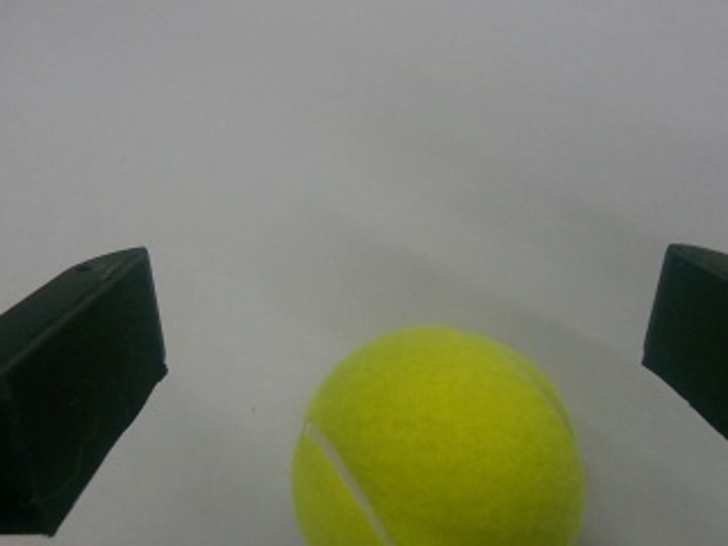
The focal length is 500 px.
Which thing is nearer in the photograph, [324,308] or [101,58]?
[324,308]

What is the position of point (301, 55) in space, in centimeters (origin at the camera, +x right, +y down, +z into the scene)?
(-3.0, -10.3, 23.4)

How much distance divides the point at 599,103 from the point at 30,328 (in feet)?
0.649

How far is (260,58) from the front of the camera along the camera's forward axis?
23.9 centimetres

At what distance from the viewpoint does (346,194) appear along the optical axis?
195 millimetres

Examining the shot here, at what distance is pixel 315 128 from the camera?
0.213 metres

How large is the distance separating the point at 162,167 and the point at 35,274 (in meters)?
0.069

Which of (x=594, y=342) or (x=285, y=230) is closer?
(x=594, y=342)

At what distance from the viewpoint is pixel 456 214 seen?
18.2 centimetres

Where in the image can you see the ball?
(440,444)

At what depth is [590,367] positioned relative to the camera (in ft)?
0.491

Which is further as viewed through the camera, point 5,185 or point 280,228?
point 5,185

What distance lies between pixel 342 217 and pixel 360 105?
0.056 meters

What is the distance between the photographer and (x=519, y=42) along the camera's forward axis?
0.211 m

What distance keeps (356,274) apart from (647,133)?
0.119 m

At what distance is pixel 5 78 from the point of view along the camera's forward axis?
0.271 meters

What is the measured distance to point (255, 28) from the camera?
249mm

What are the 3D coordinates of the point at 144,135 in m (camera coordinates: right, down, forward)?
(-0.103, -0.064, 0.231)
